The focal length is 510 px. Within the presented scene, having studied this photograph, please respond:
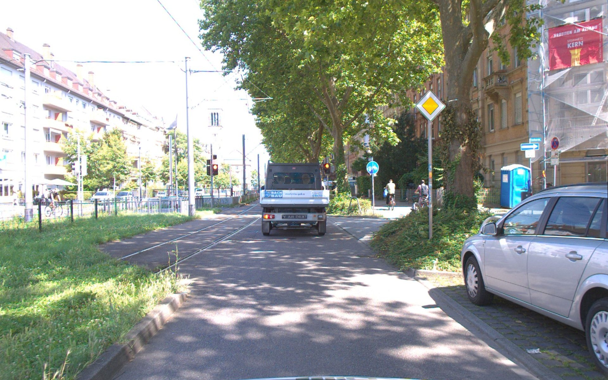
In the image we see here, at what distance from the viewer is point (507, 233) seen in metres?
5.93

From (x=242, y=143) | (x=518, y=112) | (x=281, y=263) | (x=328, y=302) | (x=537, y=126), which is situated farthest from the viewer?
(x=242, y=143)

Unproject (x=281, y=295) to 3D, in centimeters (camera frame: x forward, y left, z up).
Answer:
(711, 38, -144)

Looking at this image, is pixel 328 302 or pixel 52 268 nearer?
pixel 328 302

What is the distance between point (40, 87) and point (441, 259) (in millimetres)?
68563

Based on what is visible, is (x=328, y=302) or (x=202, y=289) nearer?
(x=328, y=302)

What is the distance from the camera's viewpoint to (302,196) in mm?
14993

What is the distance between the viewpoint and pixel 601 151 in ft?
90.4

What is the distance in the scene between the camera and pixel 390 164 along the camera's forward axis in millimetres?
46222

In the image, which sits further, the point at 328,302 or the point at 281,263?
the point at 281,263

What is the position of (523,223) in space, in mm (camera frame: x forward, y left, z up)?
(5690, -2386, -382)

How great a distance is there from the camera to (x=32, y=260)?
947 centimetres

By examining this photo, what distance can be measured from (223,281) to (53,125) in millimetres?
66896

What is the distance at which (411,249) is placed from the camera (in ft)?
31.8

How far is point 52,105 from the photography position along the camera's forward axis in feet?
218

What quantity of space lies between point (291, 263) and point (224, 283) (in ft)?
7.73

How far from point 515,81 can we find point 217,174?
21.4m

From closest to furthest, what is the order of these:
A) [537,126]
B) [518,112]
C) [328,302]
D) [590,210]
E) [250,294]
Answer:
[590,210], [328,302], [250,294], [537,126], [518,112]

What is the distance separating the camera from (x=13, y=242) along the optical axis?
1388 cm

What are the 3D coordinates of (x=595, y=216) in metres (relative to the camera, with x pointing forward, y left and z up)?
(4.44, -2.49, -0.24)

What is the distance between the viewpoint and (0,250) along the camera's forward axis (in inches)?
500

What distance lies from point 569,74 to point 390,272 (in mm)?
23041

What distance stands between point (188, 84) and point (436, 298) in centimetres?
2098
